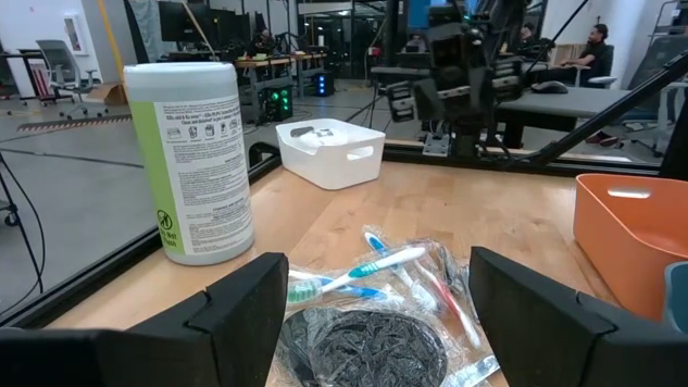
### Check whether the distance from the camera to pixel [351, 215] is below 1 meter.
Yes

### what depth is pixel [61, 22] at
Roughly 4.66 meters

### how about pixel [110, 190], is it farther than 1.7 meters from the camera
Yes

### depth of pixel [498, 236]
Roughly 0.46 meters

### Pixel [107, 192] and pixel [361, 195]: which one is nearer to the camera?
Pixel [361, 195]

### What's the range from the camera to pixel [63, 260]?
Roughly 1.89 meters

